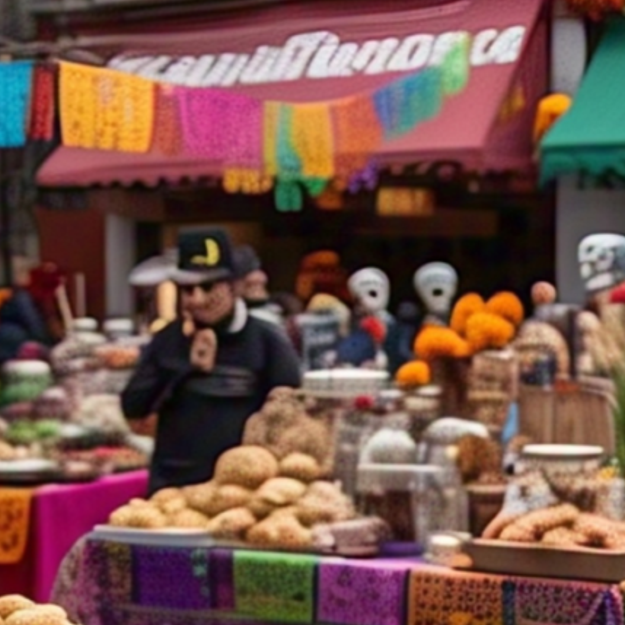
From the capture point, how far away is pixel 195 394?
645 cm

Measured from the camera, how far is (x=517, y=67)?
1357cm

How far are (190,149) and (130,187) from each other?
4.48m

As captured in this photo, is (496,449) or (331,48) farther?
(331,48)

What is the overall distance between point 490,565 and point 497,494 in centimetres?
55

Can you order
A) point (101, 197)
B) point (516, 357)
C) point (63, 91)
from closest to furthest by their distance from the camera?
point (516, 357) < point (63, 91) < point (101, 197)

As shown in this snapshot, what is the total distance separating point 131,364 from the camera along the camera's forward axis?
987cm

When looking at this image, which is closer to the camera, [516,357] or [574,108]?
[516,357]

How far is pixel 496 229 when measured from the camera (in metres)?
16.0

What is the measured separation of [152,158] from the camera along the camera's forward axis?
1467 cm

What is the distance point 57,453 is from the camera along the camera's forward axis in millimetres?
7992

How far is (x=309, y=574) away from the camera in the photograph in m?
5.13

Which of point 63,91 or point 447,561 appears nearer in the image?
point 447,561

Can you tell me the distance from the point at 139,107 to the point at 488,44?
3906mm

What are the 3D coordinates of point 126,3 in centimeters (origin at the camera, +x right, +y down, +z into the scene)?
(-164, -271, 1548)

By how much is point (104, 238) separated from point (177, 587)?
38.6 ft

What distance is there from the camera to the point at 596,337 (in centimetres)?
627

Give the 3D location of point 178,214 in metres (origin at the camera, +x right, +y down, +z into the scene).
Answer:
(-1.29, -0.94, 16.96)

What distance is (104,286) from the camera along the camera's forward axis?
55.9 feet

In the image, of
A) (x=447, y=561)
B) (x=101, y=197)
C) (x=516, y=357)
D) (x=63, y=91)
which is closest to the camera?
(x=447, y=561)

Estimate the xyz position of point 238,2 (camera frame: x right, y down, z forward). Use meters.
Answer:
(-0.63, -2.62, 14.93)

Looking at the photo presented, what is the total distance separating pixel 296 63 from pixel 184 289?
319 inches

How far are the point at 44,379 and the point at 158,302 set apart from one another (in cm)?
275
